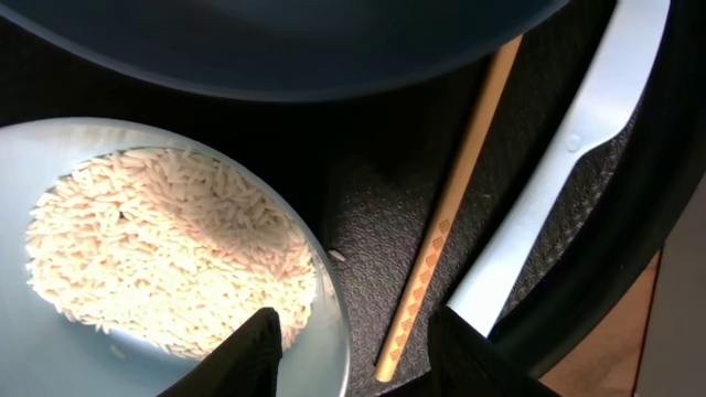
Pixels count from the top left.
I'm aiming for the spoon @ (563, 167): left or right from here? right
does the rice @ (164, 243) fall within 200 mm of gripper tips Yes.
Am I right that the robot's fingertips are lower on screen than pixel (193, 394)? No.
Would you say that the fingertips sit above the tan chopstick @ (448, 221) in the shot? No.
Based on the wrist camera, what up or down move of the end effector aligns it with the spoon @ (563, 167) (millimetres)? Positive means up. 26
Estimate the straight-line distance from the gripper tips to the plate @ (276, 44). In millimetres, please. 85
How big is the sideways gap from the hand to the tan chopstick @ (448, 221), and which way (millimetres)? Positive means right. 35
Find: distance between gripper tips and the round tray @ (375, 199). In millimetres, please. 51
